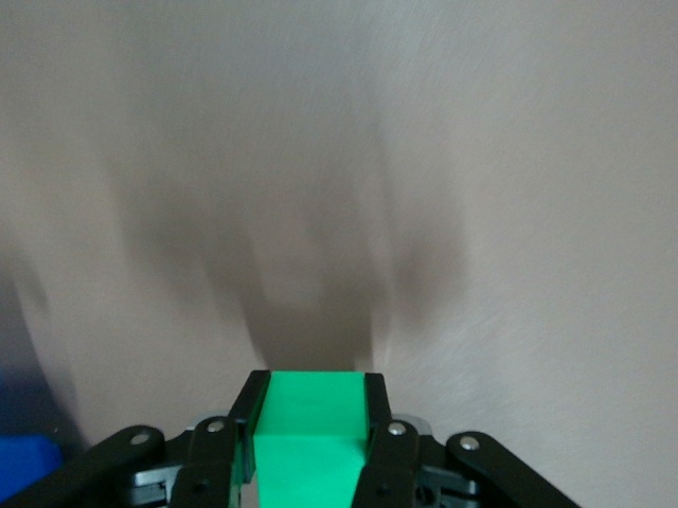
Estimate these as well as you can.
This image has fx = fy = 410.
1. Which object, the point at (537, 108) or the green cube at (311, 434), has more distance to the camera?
point at (537, 108)
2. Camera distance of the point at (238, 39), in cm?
16.8
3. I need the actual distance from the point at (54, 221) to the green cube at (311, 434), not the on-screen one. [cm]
15.9
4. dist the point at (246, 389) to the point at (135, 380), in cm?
8.5
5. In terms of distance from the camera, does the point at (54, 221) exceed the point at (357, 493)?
yes
